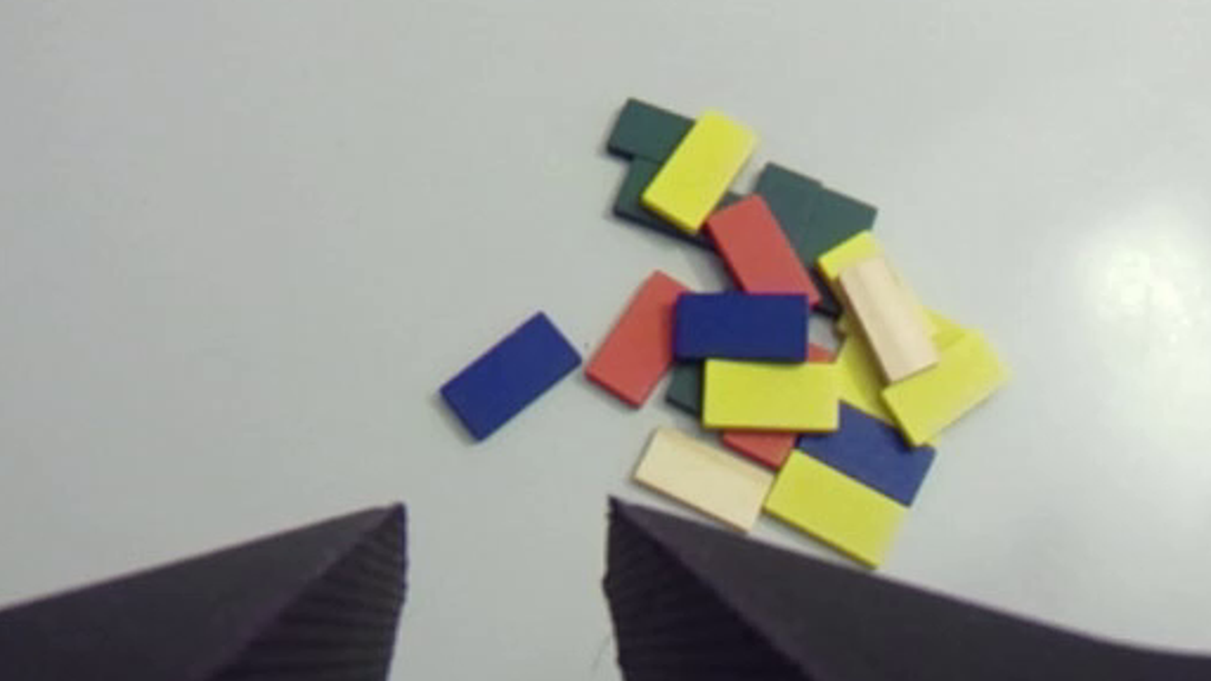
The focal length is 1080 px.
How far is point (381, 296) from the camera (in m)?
0.359
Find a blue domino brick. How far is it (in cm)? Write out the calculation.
Pixel: (528, 362)
Endpoints: (456, 418), (562, 334)
Size in the image = sqrt((562 - 456)**2 + (418 - 334)**2) = 135 px
Real size ~ 4.3 cm
Depth = focal length * real size / size in the image = 1080 * 4.3 / 135 = 34.4 cm
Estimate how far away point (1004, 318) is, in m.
0.334
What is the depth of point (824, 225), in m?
0.347
